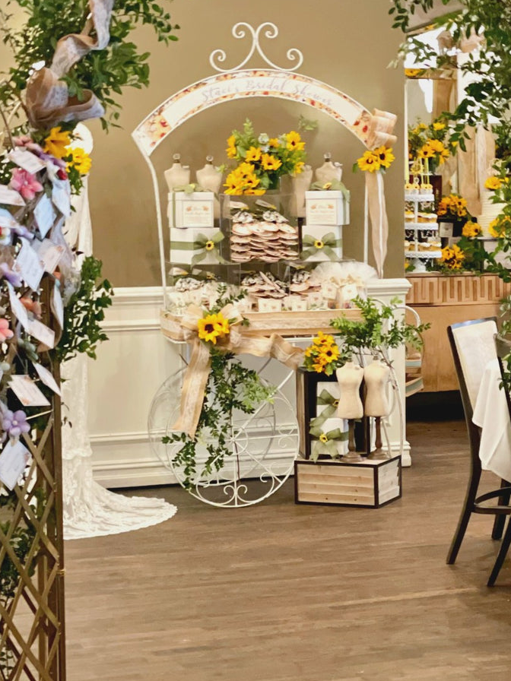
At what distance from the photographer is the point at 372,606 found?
15.2ft

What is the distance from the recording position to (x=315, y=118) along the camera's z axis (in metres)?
6.89

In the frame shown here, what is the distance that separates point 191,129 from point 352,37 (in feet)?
3.22

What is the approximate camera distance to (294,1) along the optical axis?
693cm

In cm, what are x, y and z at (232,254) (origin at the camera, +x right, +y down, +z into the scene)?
(-11, -40, 641)

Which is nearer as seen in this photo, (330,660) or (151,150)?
(330,660)

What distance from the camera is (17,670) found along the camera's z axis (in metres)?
2.93

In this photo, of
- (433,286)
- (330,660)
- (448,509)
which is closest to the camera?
(330,660)

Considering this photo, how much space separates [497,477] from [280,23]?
8.26ft

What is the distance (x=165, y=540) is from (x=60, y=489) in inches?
104

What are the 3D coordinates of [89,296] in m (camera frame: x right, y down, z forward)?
(-0.38, -0.10, 3.16)

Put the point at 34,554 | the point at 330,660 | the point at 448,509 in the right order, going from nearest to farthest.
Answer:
the point at 34,554
the point at 330,660
the point at 448,509

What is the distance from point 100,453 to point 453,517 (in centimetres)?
182

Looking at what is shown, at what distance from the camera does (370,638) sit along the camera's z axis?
4276 mm

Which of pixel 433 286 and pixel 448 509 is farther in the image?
pixel 433 286

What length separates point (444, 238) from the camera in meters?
9.40

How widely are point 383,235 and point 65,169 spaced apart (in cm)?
405

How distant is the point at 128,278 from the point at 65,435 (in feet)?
3.59

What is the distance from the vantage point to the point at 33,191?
285cm

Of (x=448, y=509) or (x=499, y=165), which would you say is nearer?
(x=499, y=165)

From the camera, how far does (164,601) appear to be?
188 inches

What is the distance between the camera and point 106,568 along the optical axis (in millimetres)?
5247

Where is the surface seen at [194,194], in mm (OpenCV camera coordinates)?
(-285, -680, 6444)
